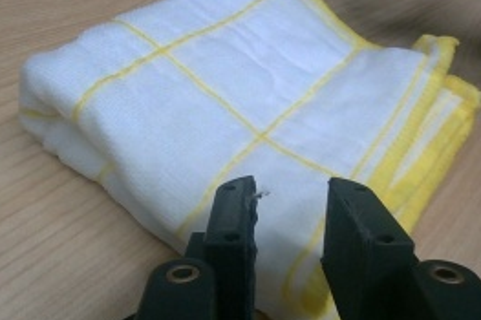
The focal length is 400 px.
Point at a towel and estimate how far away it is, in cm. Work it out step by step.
Location: (251, 99)
Edge pixels: (88, 29), (420, 214)
Span in the image = √((420 - 88)² + (214 - 29)²) = 380 px
True span ≈ 13.3 cm
Depth = focal length · true span / span in the image = 400 · 13.3 / 380 = 14.0 cm
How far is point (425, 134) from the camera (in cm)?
15.6
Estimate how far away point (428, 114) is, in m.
0.160
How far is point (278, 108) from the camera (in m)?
0.149
